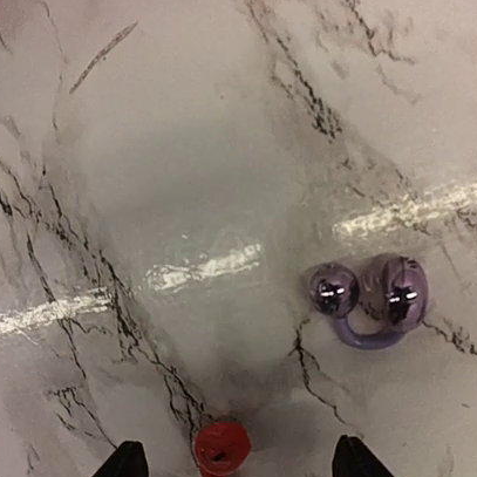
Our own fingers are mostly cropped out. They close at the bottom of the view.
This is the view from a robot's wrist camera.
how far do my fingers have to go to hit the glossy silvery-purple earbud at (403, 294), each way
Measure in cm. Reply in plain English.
Roughly 3.7 cm to the right, 4.1 cm up and 1.4 cm forward.
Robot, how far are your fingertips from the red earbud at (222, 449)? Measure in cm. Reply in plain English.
roughly 1.6 cm
